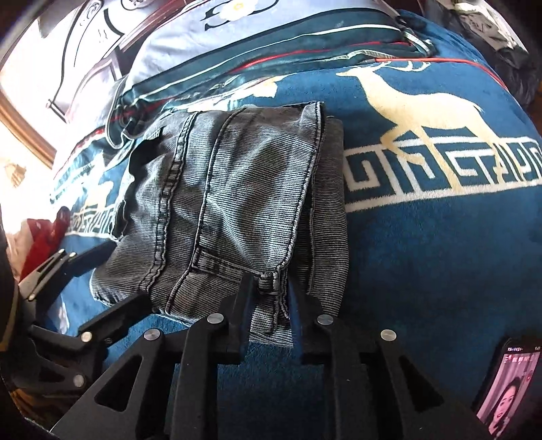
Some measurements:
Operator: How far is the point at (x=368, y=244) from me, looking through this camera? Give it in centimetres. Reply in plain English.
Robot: The z-distance from the camera to the point at (x=368, y=244) is 12.5cm.
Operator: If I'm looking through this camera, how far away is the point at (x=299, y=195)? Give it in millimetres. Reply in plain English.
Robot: From where the picture was taken, the point at (x=299, y=195) is about 119mm away.
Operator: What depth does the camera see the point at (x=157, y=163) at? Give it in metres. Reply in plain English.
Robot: In camera coordinates, the point at (x=157, y=163) has a depth of 0.144m.
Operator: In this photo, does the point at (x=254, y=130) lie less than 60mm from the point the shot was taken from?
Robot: No.
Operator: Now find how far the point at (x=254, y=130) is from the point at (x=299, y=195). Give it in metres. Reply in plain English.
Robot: The vector from the point at (x=299, y=195) to the point at (x=254, y=130) has a length of 0.059m.
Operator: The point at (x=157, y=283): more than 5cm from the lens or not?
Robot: Yes.
